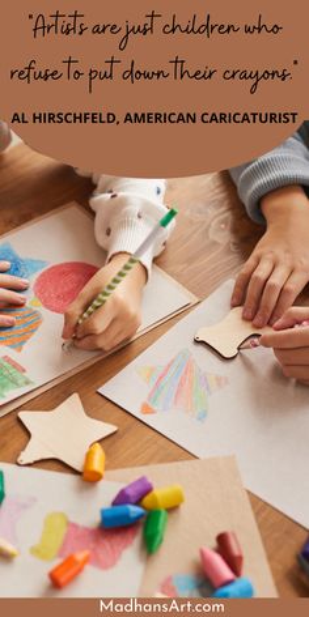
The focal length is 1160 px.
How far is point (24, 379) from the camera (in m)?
1.142
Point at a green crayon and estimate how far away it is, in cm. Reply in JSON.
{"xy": [155, 530], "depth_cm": 101.0}
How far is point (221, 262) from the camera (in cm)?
128.3
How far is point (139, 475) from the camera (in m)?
1.064
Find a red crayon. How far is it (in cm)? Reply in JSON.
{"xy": [231, 550], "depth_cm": 99.7}
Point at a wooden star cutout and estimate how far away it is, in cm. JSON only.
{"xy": [62, 434], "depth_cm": 109.2}
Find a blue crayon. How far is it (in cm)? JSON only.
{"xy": [121, 515], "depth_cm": 101.5}
